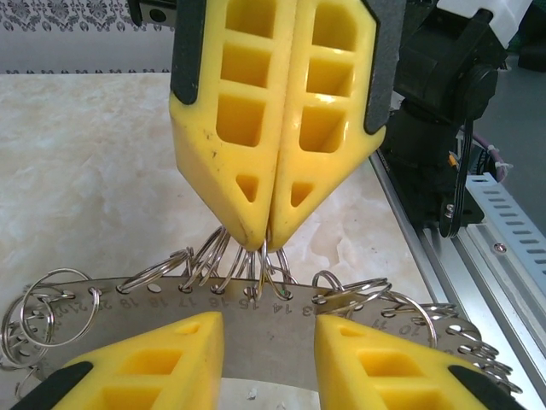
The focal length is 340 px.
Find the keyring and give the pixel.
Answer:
[152,273]

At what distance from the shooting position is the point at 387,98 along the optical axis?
0.263 ft

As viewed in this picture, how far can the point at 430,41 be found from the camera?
0.904 ft

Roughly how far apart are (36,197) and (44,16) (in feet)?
1.251

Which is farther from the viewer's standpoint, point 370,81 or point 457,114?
point 457,114

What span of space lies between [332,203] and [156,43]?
0.445 meters

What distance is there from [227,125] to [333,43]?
0.033 meters

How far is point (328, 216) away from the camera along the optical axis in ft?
1.056

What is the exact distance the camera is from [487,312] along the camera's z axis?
10.09 inches

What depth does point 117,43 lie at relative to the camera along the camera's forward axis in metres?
0.567

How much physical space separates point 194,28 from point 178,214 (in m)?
0.262

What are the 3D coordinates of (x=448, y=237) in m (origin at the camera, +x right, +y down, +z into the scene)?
(0.159, 0.026, 0.293)

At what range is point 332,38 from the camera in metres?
0.082

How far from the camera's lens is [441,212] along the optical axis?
31.0 cm

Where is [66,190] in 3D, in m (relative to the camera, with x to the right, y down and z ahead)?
(-0.204, -0.018, 0.339)

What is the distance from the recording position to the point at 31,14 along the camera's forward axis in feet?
1.744

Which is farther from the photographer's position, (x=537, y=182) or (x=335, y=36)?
(x=537, y=182)
